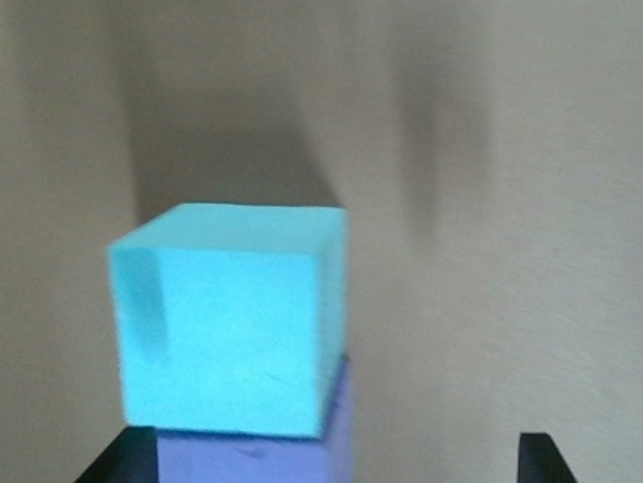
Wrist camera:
Figure out the depth difference between the spot at pixel [353, 133] and the closer light blue block at [236, 316]
[cm] Format: JSON -> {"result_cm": 3.9}
Figure out the depth difference between the spot at pixel [97, 305] and the closer spot at pixel [308, 82]
[cm] Format: JSON -> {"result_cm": 4.0}
Figure out the depth difference between the spot at pixel [364, 363] and the closer spot at pixel [580, 144]
[cm] Format: JSON -> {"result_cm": 3.8}
Guess how far the spot at pixel [300, 139] is from the lens. [cm] Format: JSON -> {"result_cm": 21.9}
Tell me the distance from the viewpoint to the spot at pixel [596, 265]. [cm] Format: JSON -> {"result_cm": 21.3}
Distance of the light blue block at [236, 316] relative to the spot at pixel [364, 363] (cm)? Format: JSON -> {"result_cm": 8.0}
